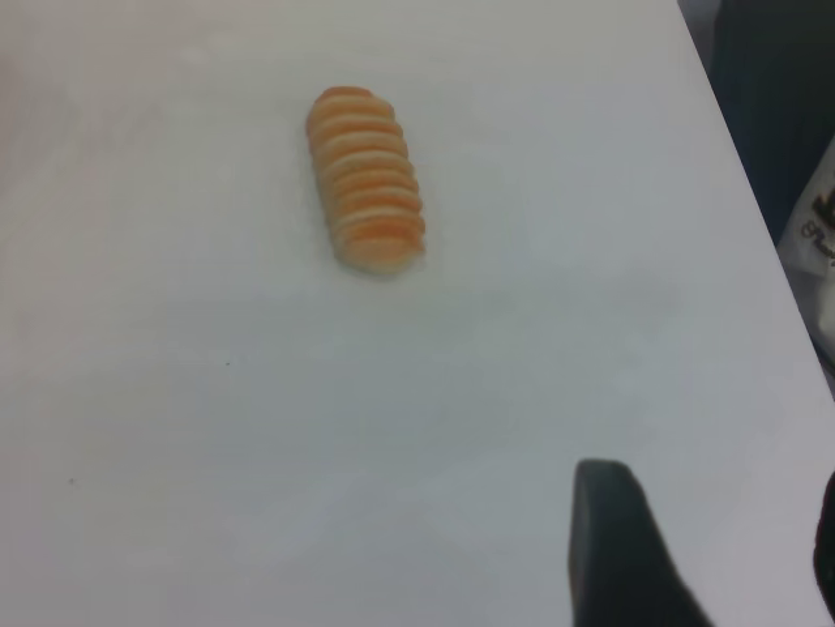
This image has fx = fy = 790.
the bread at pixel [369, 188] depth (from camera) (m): 0.494
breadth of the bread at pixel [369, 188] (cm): 6.2
